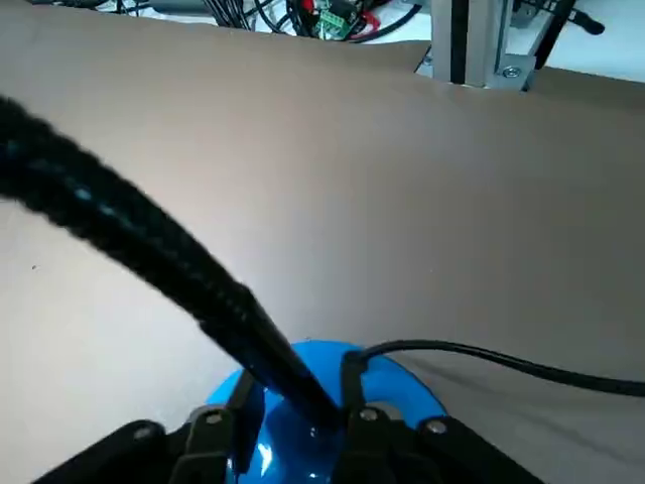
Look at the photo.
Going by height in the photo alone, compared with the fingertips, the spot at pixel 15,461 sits lower.
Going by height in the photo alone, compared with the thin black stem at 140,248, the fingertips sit lower.
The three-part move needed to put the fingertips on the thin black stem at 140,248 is 0.017 meters left, 0.065 meters up and 0.095 meters back.
